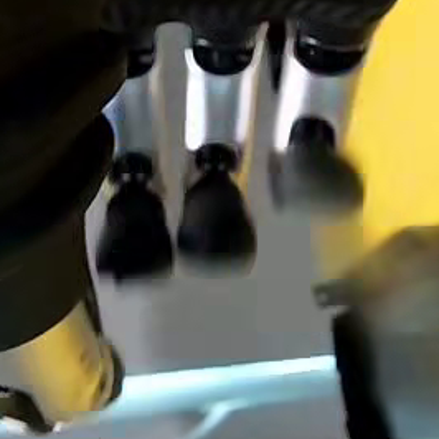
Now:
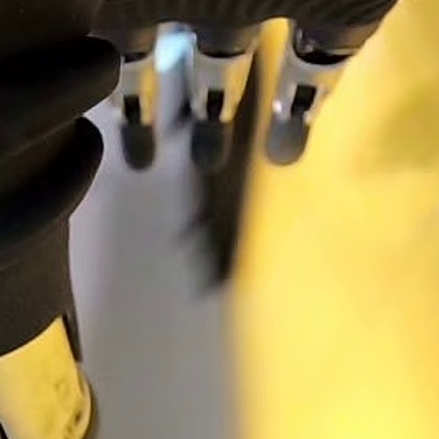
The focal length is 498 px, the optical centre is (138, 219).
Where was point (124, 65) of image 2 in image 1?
on the gripper
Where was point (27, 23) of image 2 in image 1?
on the gripper
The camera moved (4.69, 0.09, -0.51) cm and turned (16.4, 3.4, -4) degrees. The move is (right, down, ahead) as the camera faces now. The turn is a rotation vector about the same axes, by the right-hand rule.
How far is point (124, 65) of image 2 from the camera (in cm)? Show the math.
Same point in image 1: it moves with the camera, so can't triangulate
Estimated depth ~ 15.1 cm
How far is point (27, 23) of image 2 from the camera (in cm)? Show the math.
Same point in image 1: it moves with the camera, so can't triangulate
Estimated depth ~ 5.7 cm
